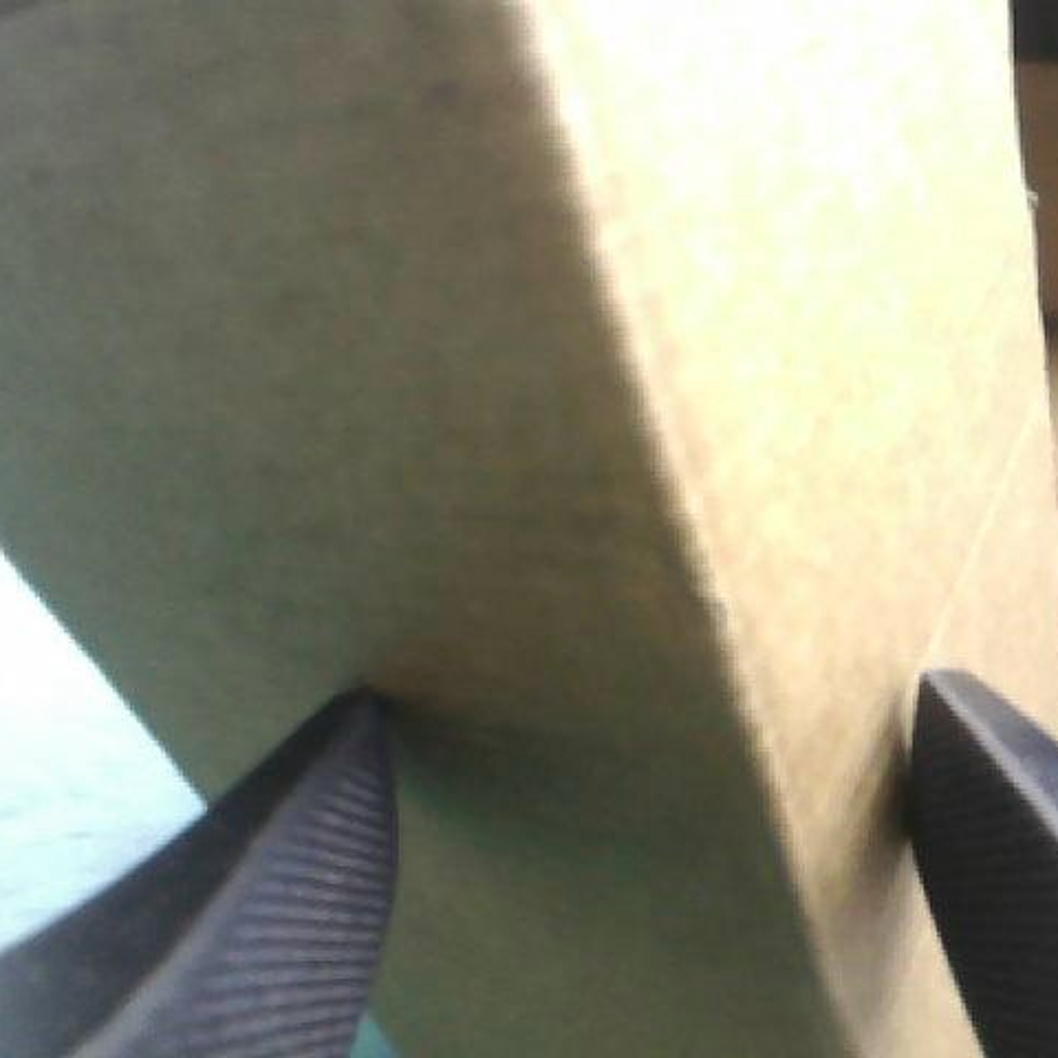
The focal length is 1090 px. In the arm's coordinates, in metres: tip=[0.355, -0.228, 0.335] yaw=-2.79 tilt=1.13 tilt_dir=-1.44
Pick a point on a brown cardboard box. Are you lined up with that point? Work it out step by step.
Brown cardboard box: pixel (549, 373)
Going straight down, the gripper lands at: (655, 760)
Offset right in the image ≈ -0.029 m
Offset up in the image ≈ 0.004 m
Image right, in the arm's axes = (cos(yaw), sin(yaw)) = (cos(-2.79), sin(-2.79)) = (-0.939, -0.344)
Image up, in the arm's axes = (-sin(yaw), cos(yaw)) = (0.344, -0.939)
Move = offset right * image right + offset up * image up = -0.029 * (-0.939, -0.344) + 0.004 * (0.344, -0.939) = (0.029, 0.006) m
Goal = tip + move = (0.355, -0.228) + (0.029, 0.006) = (0.384, -0.222) m
Length of the move = sqrt(0.029^2 + 0.006^2) = 0.030 m
Lined up (within 0.02 m)? 0.030 >= 0.02, so no
